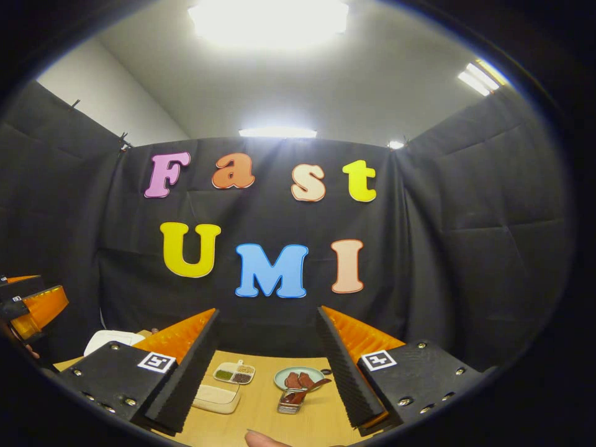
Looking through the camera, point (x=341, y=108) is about 232.7 centimetres away.
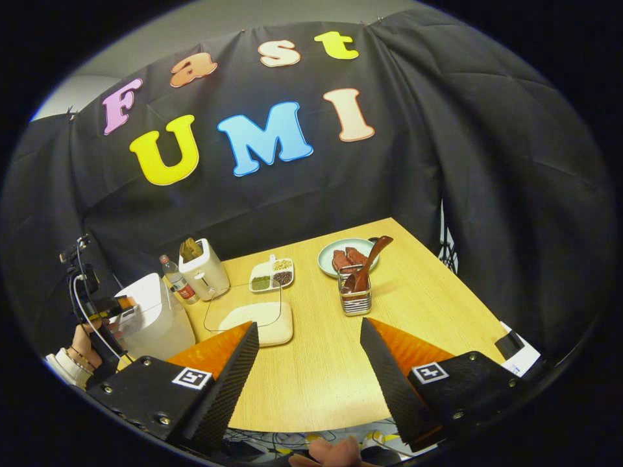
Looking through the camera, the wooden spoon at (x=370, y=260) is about 45.3 centimetres away.
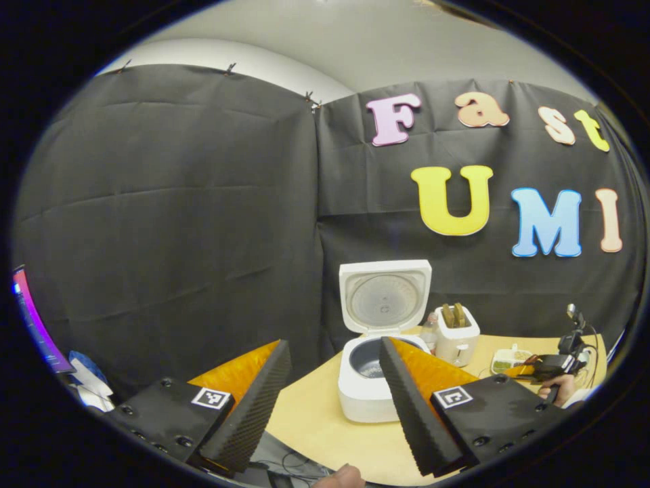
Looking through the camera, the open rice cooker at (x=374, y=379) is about 37.3 centimetres away.
